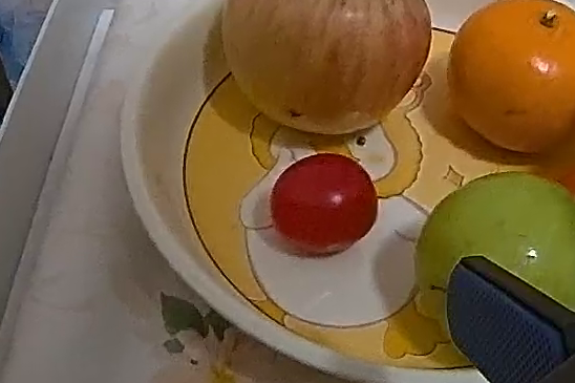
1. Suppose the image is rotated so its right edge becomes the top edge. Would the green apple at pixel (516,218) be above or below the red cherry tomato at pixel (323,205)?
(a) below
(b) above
(b)
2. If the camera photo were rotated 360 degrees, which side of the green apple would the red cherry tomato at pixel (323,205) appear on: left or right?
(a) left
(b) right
(a)
